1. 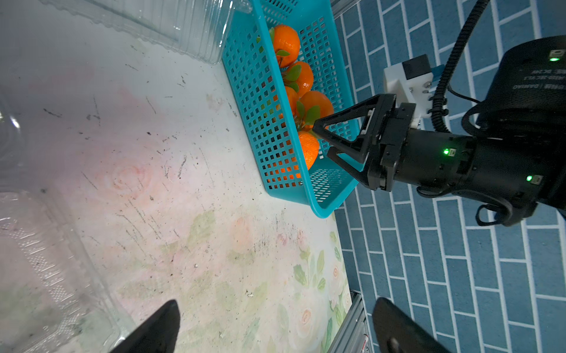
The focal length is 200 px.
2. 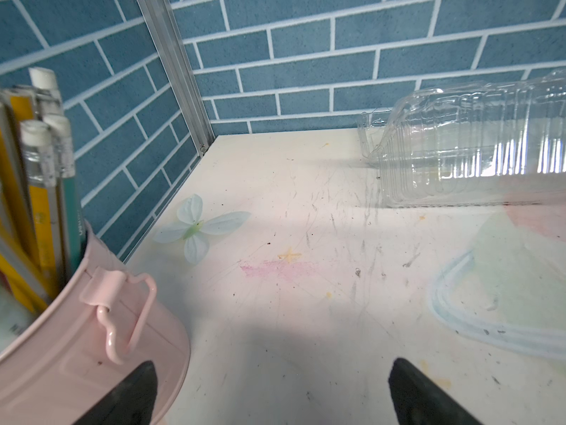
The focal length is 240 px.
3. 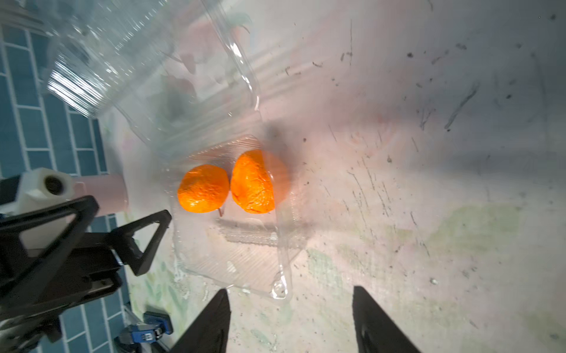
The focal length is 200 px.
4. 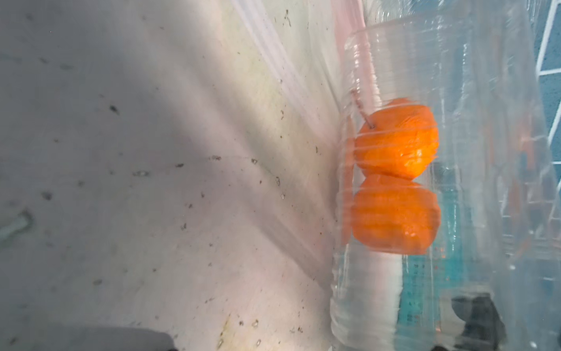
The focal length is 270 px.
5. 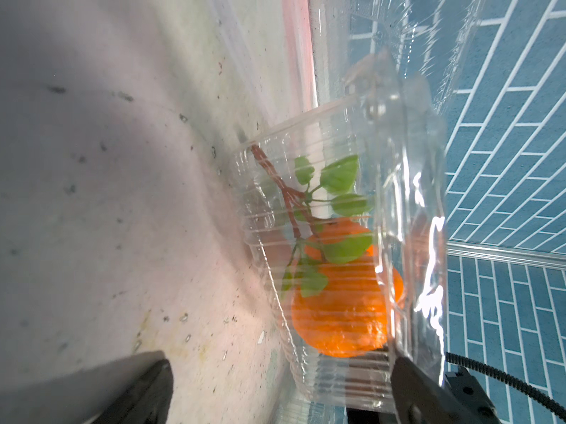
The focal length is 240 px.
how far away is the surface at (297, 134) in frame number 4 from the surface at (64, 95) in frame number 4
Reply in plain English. The distance from the surface at (64, 95) in frame number 4 to the surface at (297, 134) in frame number 4 is 4.2 inches.
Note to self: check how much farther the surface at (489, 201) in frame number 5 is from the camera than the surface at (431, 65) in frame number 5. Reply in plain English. With the surface at (431, 65) in frame number 5 set to zero depth, the surface at (489, 201) in frame number 5 sits at 7.7 inches.
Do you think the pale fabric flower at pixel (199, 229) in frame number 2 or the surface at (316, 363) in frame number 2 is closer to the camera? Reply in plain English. The nearer to the camera, of the pale fabric flower at pixel (199, 229) in frame number 2 and the surface at (316, 363) in frame number 2, is the surface at (316, 363) in frame number 2.
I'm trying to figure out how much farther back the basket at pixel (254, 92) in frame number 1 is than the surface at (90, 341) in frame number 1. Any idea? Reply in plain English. How much farther the basket at pixel (254, 92) in frame number 1 is than the surface at (90, 341) in frame number 1 from the camera: 4.1 inches.
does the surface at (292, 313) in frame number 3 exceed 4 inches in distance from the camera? yep
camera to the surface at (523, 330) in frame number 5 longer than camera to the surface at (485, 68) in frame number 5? yep
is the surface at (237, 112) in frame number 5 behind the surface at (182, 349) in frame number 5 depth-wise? yep
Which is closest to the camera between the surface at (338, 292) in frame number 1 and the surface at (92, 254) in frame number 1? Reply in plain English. The surface at (338, 292) in frame number 1 and the surface at (92, 254) in frame number 1 differ in depth, and the closer of them is the surface at (92, 254) in frame number 1.
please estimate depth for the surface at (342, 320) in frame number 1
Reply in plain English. The depth of the surface at (342, 320) in frame number 1 is 19.7 inches.
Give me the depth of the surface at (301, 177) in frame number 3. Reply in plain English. From where the picture was taken, the surface at (301, 177) in frame number 3 is about 7.8 inches away.
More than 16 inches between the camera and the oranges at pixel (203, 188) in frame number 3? nope
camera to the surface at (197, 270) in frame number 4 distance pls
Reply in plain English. Judging by eye, the surface at (197, 270) in frame number 4 is 4.0 inches from the camera.
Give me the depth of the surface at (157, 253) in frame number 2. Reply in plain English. The scene depth at the surface at (157, 253) in frame number 2 is 10.3 inches.
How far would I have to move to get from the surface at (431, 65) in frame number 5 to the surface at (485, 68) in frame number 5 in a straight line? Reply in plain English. The surface at (431, 65) in frame number 5 and the surface at (485, 68) in frame number 5 are 3.1 inches apart.
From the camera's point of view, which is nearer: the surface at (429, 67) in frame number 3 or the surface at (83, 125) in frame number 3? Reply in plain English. Between the surface at (429, 67) in frame number 3 and the surface at (83, 125) in frame number 3, the one that comes first in depth is the surface at (429, 67) in frame number 3.
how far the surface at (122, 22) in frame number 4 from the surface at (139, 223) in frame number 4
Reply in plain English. distance from the surface at (122, 22) in frame number 4 to the surface at (139, 223) in frame number 4 is roughly 2.2 inches
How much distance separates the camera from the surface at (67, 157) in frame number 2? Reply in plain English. The surface at (67, 157) in frame number 2 appears at a camera distance of 3.3 inches.
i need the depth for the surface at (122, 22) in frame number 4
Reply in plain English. The surface at (122, 22) in frame number 4 lies at roughly 3.3 inches from the camera.
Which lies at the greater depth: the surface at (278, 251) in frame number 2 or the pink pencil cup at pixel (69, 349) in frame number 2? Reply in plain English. Of the surface at (278, 251) in frame number 2 and the pink pencil cup at pixel (69, 349) in frame number 2, the more remote from the camera is the surface at (278, 251) in frame number 2.
